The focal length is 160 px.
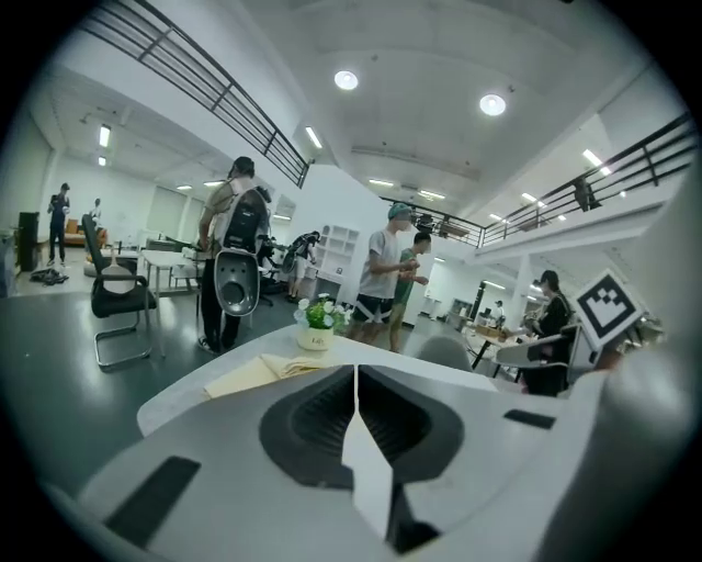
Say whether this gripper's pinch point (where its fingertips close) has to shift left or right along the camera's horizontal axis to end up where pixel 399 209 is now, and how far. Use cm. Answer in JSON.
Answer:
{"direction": "right", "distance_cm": 41.4}

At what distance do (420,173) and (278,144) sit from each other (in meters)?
5.750

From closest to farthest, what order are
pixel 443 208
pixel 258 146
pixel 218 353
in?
pixel 218 353, pixel 258 146, pixel 443 208

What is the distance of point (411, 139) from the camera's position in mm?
4740

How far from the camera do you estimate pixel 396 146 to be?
5.338m

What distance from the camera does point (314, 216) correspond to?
423.3 centimetres

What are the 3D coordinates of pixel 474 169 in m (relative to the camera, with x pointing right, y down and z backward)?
(4.582, -4.293, -4.762)

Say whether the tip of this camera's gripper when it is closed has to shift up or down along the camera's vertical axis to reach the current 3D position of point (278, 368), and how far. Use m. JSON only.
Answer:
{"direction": "down", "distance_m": 0.143}

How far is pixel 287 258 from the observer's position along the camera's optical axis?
10.574ft

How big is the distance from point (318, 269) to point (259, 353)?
352.5 centimetres

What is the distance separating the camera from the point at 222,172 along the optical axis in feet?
9.557

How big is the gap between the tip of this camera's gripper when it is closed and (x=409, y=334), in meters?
3.680

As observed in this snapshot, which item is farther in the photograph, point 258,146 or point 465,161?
point 465,161

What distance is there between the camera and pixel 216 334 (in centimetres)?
116.4

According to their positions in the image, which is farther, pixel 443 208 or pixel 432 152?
pixel 443 208

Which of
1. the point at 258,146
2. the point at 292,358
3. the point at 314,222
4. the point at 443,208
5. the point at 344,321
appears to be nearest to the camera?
the point at 292,358

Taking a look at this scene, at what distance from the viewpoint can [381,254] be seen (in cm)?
135.2

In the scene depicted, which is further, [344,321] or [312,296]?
[312,296]

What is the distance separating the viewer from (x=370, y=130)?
4.881 metres

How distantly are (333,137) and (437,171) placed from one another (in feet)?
14.036

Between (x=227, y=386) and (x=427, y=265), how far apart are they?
13.697 ft

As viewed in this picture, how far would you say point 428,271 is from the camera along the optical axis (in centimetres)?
383.2

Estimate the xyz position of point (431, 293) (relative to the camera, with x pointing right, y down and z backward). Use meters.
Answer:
(2.839, 0.425, -5.737)

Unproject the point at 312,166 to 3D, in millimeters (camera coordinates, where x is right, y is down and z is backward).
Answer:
(-1267, -3501, -4332)

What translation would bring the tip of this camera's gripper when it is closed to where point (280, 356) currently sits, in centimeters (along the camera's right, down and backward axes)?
(-22.9, 16.9, -33.8)

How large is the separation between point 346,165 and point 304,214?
405.7 cm

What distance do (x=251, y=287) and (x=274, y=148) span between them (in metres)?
4.042
